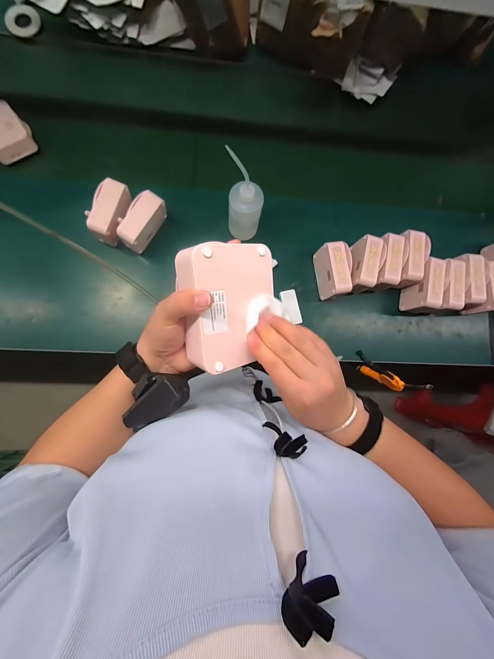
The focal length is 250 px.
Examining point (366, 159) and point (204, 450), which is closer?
point (204, 450)

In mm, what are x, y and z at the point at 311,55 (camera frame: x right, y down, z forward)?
(177, -751, 698)

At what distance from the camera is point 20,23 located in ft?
2.152

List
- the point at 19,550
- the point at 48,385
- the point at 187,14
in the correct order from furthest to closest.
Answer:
1. the point at 48,385
2. the point at 187,14
3. the point at 19,550

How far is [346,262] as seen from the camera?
0.596m

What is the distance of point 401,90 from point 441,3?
0.623ft

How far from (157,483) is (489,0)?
4.074ft

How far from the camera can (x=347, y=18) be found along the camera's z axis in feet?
2.062

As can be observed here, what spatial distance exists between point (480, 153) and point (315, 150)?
67.5 cm

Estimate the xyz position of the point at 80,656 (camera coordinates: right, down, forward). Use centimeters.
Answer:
(-8.0, 15.7, 12.3)

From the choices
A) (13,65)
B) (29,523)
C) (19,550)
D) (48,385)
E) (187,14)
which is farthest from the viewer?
(48,385)

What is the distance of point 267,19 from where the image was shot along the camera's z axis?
2.155ft

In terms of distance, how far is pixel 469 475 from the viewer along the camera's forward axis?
802 mm

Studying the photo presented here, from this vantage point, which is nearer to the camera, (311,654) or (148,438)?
(311,654)

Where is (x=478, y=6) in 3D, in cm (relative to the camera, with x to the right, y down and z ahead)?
(59.3, -82.6, 65.1)

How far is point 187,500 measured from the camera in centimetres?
18.6

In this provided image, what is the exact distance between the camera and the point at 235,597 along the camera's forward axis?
6.07 inches

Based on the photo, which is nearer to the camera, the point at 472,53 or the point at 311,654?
the point at 311,654

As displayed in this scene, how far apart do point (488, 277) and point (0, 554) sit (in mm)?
924

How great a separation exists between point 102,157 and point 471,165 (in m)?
1.155

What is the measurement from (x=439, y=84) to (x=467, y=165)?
10.32 inches

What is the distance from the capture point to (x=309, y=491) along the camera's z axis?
0.697 feet

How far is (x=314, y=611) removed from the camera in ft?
0.490
